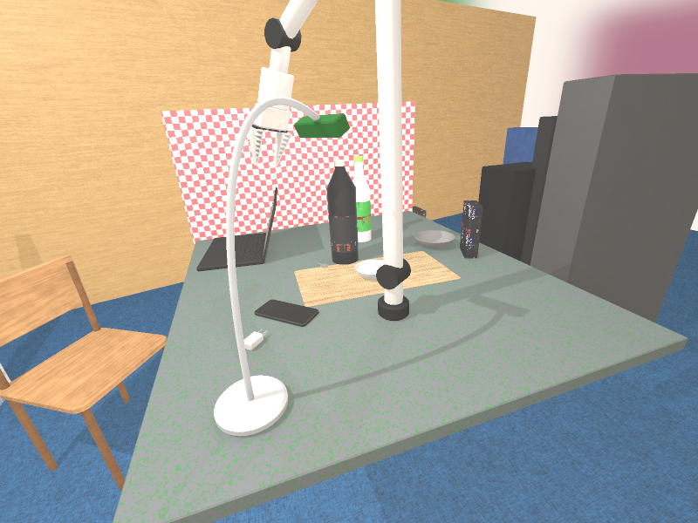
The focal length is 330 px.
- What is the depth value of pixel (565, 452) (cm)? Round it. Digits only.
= 138
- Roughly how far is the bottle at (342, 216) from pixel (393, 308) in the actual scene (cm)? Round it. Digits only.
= 36
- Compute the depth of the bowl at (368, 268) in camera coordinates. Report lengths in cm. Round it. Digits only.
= 97
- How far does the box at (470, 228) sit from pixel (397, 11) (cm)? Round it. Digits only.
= 62
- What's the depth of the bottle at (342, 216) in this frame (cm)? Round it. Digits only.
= 97
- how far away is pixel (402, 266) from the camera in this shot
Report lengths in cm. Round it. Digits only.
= 70
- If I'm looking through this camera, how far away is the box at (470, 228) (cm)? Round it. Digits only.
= 99
